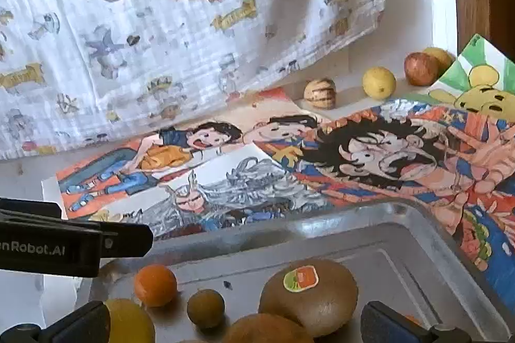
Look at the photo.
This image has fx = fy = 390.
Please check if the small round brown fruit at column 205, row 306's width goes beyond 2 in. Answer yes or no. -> no
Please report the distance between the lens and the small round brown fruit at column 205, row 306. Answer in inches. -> 10.6 in
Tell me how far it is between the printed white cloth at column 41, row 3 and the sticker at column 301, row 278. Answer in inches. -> 18.3 in
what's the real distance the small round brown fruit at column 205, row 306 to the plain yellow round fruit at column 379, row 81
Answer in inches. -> 18.8 in
